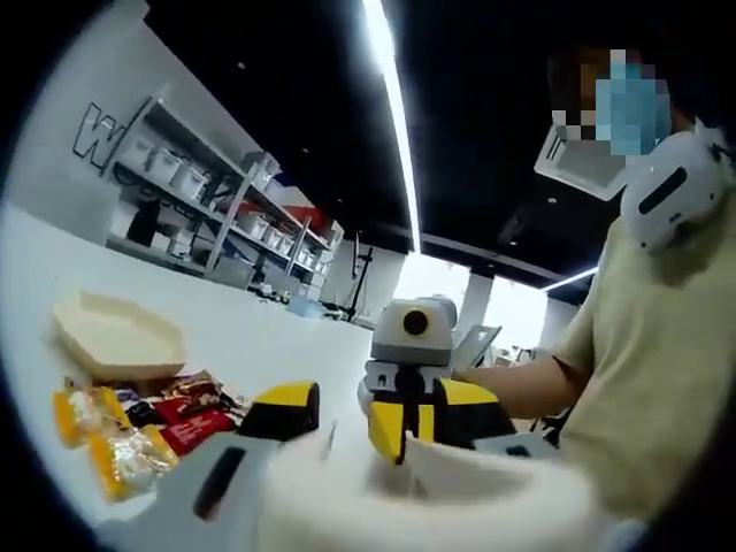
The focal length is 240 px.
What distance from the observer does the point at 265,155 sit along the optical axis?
2.375m

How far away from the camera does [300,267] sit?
13.251ft

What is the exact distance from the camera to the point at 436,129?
2129mm

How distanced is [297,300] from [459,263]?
485.9cm

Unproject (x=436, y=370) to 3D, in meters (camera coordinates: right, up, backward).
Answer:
(0.059, -0.087, -0.207)

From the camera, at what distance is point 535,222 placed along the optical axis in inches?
117.87

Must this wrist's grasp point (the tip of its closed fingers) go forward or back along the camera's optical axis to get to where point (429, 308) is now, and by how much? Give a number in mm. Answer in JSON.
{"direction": "forward", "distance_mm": 96}

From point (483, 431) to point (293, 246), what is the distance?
3799mm

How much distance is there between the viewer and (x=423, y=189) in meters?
3.393

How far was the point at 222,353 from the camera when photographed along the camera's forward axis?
34.7cm

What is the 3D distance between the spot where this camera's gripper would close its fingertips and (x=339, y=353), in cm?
63.8

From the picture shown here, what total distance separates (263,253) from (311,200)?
1585 mm

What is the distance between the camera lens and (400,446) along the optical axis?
0.103 m

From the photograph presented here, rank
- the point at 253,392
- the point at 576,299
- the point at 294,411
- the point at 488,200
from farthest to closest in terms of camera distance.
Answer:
the point at 576,299, the point at 488,200, the point at 253,392, the point at 294,411

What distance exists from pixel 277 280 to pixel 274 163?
57.32 inches

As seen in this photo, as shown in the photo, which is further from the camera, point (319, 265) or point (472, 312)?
point (472, 312)

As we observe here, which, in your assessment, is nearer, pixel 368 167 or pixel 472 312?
pixel 368 167

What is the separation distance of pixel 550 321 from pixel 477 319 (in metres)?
1.972

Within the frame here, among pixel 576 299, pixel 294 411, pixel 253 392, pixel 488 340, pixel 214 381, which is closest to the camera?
pixel 294 411

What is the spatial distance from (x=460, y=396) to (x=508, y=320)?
585.1cm

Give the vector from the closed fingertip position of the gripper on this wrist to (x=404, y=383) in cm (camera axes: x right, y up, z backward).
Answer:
(3.1, -4.6, -7.9)

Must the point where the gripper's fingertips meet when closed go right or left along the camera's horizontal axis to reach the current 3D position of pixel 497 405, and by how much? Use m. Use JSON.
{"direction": "right", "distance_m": 0.053}

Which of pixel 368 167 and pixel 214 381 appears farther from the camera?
pixel 368 167

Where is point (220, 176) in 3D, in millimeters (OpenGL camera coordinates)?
(-1807, 1185, -2284)

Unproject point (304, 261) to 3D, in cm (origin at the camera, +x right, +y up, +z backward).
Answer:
(-115.8, 25.1, -399.4)

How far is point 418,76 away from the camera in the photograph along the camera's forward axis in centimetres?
151.4

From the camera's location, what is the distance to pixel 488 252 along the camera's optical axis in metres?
4.736
